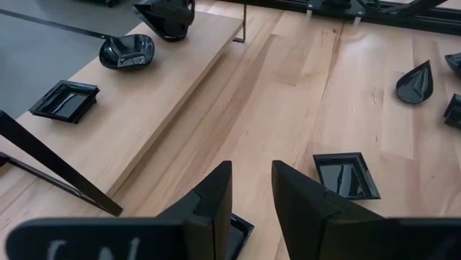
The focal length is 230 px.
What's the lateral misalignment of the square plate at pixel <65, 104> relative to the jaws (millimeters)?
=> Something like 238 mm to the left.
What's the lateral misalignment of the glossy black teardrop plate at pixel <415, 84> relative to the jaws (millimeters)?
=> Something like 284 mm to the right.
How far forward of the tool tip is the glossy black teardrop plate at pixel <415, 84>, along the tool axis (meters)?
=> Roughly 0.282 m.
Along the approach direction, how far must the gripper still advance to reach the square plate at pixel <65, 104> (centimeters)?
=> Around 21.1 cm to go.
